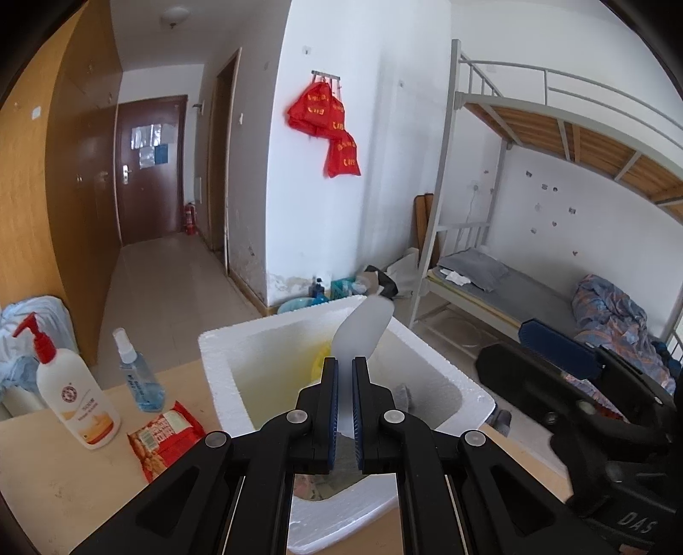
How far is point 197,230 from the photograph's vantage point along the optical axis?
3.141 metres

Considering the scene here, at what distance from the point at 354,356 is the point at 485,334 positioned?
5.938 ft

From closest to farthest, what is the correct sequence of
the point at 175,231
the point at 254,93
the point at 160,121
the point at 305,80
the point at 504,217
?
the point at 305,80 → the point at 254,93 → the point at 504,217 → the point at 160,121 → the point at 175,231

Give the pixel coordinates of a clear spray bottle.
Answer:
(137, 372)

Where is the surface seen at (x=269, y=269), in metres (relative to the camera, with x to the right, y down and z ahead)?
(-0.449, -0.170, 1.546)

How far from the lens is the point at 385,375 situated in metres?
0.238

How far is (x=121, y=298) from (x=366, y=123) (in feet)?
7.846

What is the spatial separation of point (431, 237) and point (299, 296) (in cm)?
96.3

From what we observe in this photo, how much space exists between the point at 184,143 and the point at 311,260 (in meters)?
2.808

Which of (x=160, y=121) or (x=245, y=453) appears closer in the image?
(x=245, y=453)

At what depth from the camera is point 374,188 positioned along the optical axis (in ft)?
5.810

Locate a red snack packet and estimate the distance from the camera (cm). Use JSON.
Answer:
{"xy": [167, 436], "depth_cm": 22.4}

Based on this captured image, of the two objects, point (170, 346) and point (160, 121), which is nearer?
point (170, 346)

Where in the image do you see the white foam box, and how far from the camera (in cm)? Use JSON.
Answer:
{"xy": [214, 367], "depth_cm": 16.8}

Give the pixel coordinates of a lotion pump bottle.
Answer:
[75, 384]

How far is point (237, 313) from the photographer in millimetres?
1753

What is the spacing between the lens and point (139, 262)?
7.546 ft

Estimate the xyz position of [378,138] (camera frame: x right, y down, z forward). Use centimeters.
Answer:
(24.7, -110.4, 157.4)

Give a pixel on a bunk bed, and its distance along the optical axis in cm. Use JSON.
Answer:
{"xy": [534, 278], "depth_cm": 169.2}

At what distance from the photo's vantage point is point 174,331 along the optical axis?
4.896ft

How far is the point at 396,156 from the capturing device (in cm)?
176.0

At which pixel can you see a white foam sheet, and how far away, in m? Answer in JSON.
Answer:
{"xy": [363, 329], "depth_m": 0.142}

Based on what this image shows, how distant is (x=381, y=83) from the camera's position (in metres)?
1.344
